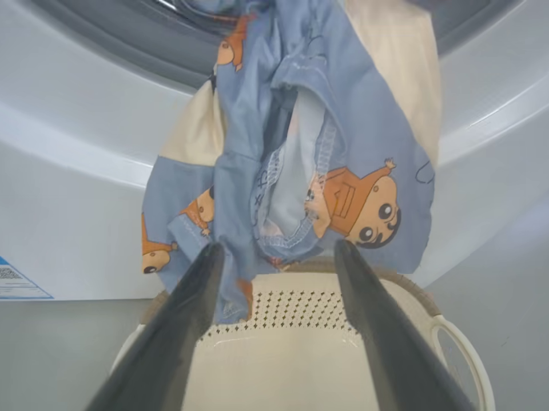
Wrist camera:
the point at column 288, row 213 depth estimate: 0.16 metres
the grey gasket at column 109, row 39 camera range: 0.15 metres
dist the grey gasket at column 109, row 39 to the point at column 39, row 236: 0.18 metres
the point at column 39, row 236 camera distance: 0.24 metres
